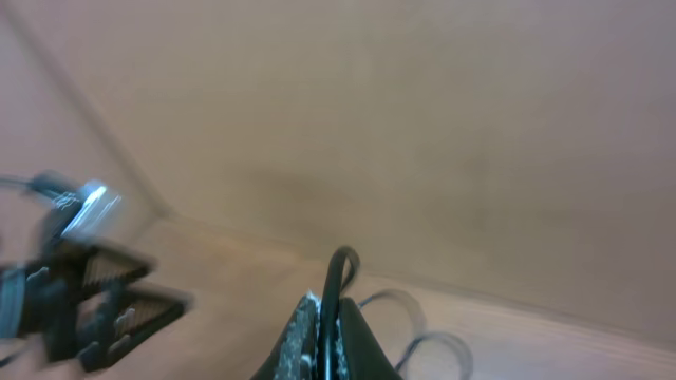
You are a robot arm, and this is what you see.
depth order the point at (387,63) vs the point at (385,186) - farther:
point at (385,186)
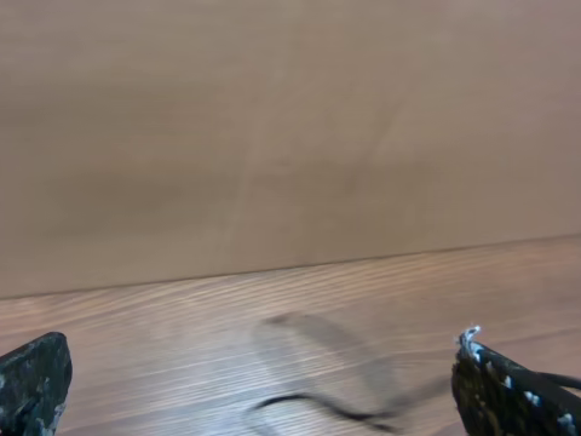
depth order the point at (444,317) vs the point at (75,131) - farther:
point at (444,317)
